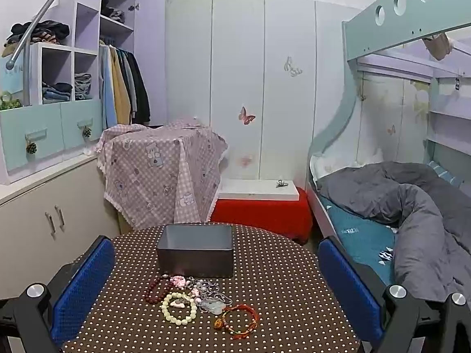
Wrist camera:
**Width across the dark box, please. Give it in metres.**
0.142

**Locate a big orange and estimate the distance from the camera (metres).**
no big orange in view

